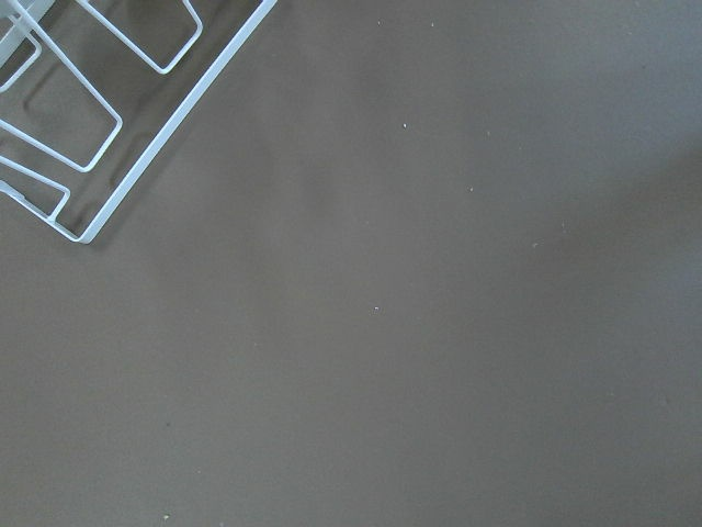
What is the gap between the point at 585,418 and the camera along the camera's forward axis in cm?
35.9

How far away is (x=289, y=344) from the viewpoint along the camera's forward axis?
35.6cm

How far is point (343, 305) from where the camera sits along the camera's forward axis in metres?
0.36

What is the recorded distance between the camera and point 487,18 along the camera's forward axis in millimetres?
372

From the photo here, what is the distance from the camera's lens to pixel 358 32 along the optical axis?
1.211 feet

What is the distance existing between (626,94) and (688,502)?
29.4 cm

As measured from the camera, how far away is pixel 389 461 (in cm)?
35.4

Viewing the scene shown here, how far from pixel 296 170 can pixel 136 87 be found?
128 millimetres

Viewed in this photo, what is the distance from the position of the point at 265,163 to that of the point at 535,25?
0.725ft

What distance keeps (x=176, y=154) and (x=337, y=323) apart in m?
0.17

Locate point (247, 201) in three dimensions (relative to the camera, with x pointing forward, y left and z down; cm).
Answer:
(36.1, 7.4, -4.6)

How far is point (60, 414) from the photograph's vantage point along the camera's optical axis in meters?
0.35

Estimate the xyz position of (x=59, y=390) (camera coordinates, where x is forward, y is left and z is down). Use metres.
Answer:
(0.351, 0.201, 0.085)

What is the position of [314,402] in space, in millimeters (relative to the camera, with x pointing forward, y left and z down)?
(355, 26, 94)

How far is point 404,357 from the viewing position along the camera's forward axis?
1.174ft

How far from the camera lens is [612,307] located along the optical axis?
363mm

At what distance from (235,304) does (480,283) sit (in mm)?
174

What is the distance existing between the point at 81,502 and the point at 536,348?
33.2 cm
